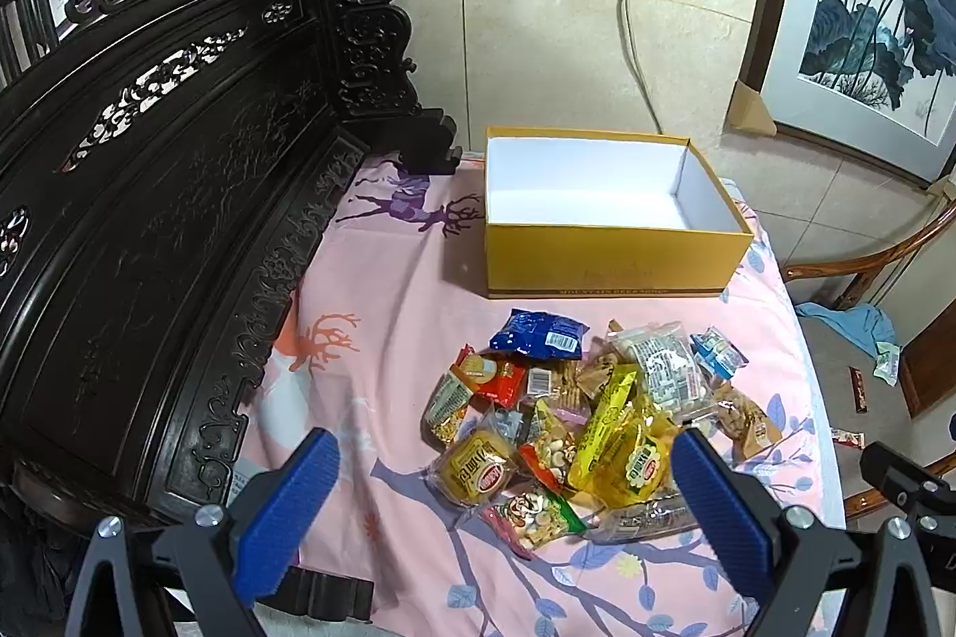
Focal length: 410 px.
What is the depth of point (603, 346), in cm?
43.2
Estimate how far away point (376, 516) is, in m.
0.336
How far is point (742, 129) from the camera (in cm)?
58.1
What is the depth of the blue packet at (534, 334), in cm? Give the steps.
Real size ~ 8.4 cm
Endpoints: (501, 329), (582, 343)
Apparent size = sqrt((582 - 501)**2 + (343 - 329)**2) = 82 px
Depth = focal length * real size / apparent size = 410 * 8.4 / 82 = 42.0 cm
